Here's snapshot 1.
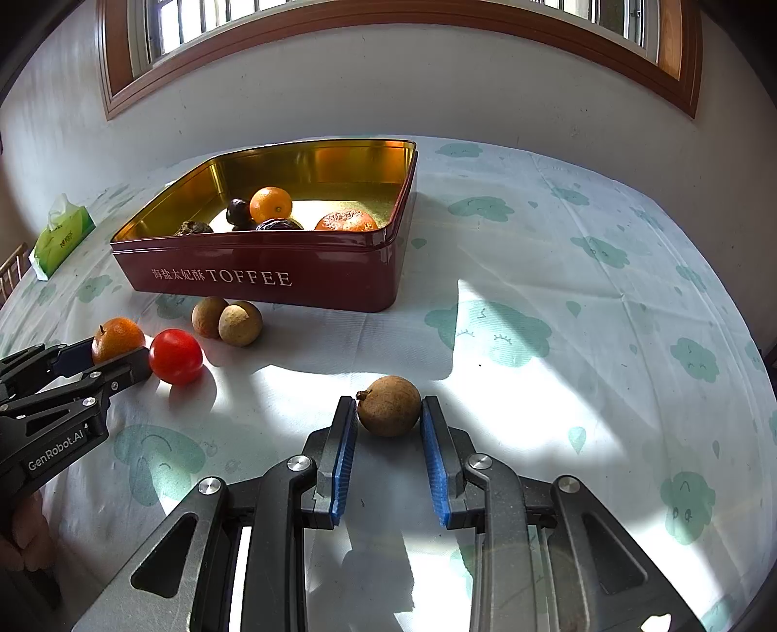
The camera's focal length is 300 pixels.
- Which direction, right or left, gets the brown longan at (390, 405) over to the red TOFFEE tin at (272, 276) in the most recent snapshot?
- Left.
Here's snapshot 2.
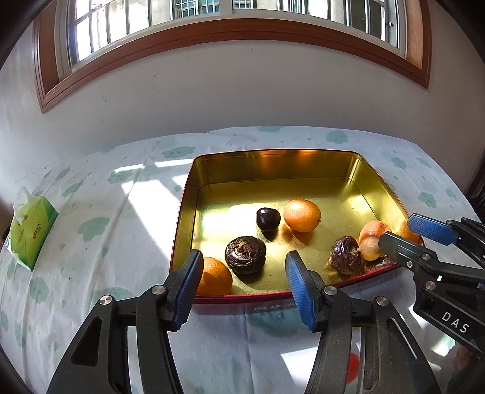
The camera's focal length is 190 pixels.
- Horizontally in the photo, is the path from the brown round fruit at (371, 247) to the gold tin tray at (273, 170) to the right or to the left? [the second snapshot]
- Left.
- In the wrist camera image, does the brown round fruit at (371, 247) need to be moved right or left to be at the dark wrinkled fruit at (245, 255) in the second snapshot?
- Left.
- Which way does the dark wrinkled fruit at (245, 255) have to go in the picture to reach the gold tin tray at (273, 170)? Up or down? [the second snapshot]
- Up.
